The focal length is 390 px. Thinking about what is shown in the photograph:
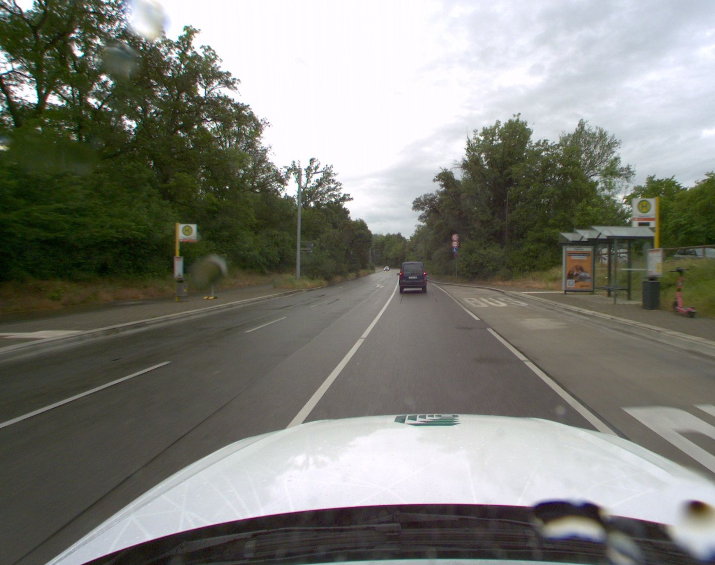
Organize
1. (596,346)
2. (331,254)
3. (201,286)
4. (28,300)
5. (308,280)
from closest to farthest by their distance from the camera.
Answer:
(596,346) → (28,300) → (201,286) → (308,280) → (331,254)

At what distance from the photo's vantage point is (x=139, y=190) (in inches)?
1031

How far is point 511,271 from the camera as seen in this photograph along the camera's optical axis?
94.1ft

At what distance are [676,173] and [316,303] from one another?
58.7m

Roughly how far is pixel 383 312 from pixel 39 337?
27.3 feet

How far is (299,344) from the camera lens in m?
8.09

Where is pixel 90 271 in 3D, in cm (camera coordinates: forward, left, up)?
(2128, 1251, 60)

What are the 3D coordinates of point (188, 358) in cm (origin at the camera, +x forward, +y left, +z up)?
(735, 279, -127)

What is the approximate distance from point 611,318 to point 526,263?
20.3m

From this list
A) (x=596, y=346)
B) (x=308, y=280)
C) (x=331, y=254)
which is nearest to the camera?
(x=596, y=346)

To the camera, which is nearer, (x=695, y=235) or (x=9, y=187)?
(x=9, y=187)

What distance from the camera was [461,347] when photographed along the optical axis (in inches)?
281

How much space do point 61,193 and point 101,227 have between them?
3153mm

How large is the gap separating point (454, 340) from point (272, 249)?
128ft

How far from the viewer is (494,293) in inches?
795

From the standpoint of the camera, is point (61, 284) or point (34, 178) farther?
point (61, 284)

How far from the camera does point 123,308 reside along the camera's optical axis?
50.9 ft

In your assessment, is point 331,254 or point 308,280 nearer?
point 308,280

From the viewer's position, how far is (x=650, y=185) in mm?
47922

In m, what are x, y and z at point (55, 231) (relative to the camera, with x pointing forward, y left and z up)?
(18.51, 12.22, 2.16)

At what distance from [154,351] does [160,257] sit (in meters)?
19.0

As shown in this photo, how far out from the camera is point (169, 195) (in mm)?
32126

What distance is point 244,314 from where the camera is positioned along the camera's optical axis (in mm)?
14354
